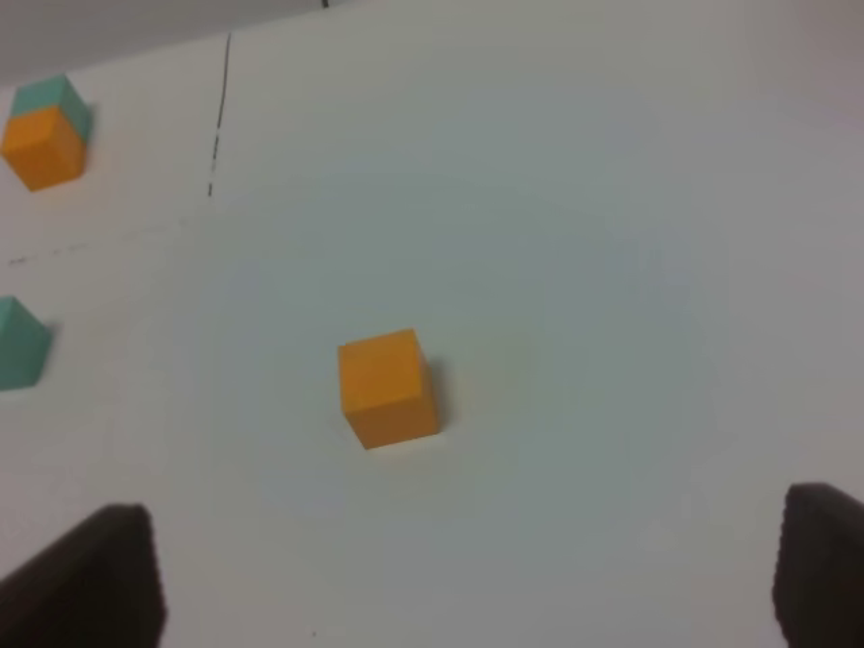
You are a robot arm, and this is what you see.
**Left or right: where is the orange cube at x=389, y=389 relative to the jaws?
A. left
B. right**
A

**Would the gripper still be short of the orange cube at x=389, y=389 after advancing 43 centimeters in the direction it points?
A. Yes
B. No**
B

